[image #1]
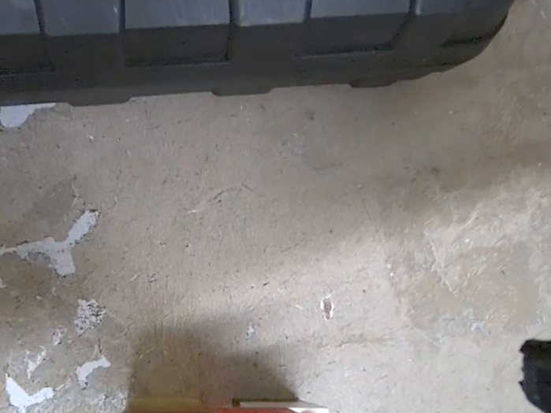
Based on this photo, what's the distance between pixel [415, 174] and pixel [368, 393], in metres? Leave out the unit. 0.10
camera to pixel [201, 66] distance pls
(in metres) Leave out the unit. 0.21
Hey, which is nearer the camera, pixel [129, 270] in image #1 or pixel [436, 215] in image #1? pixel [129, 270] in image #1
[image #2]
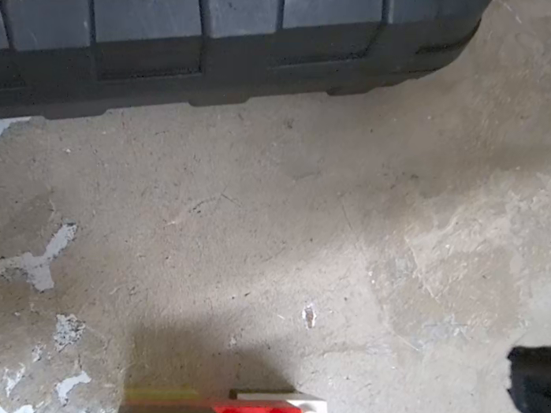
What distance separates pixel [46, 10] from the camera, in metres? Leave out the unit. 0.17
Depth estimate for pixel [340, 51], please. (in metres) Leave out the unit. 0.22
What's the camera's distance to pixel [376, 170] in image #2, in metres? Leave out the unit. 0.27
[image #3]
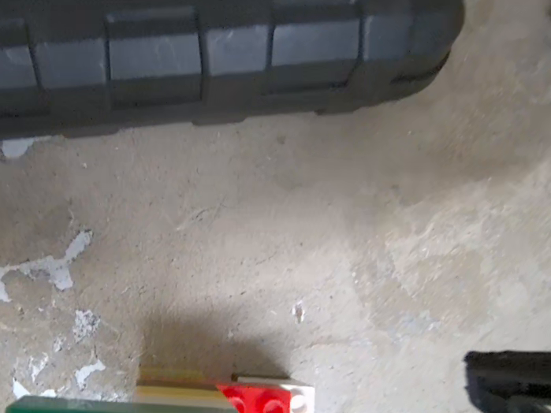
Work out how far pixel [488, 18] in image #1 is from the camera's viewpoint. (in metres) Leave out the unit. 0.23
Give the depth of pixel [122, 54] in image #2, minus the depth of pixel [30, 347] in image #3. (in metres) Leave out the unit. -0.06
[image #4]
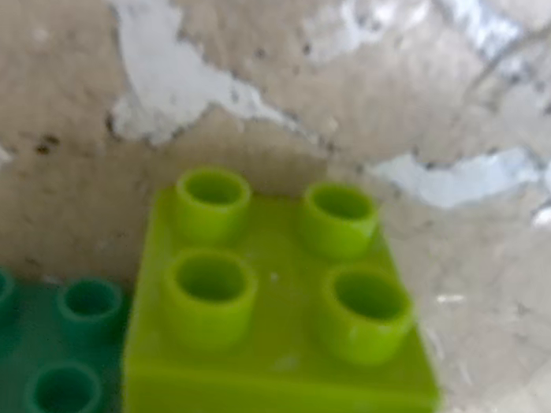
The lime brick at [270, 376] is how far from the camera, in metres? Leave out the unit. 0.05
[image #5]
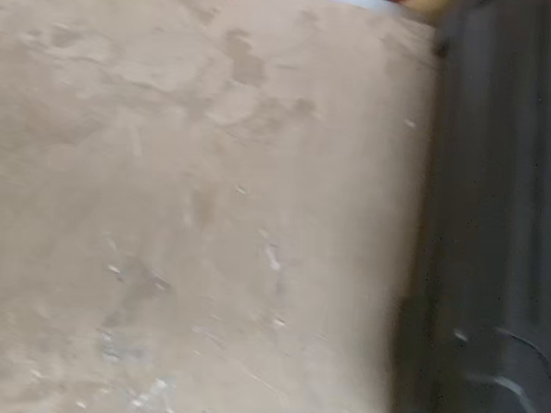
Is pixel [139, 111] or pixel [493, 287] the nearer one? pixel [493, 287]
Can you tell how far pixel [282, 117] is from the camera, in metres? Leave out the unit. 0.38
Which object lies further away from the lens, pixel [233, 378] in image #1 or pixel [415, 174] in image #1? pixel [415, 174] in image #1
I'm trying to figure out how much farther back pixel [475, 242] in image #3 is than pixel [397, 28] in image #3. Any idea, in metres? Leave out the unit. 0.08
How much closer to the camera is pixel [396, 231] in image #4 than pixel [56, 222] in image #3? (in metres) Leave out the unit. 0.18
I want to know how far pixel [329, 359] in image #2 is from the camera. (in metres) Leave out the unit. 0.25
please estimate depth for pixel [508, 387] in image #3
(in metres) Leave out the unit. 0.15
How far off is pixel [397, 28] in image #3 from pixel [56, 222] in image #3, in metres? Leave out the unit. 0.18
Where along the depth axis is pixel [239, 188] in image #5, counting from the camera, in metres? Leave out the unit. 0.34
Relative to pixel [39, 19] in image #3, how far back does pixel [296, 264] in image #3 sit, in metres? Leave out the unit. 0.09
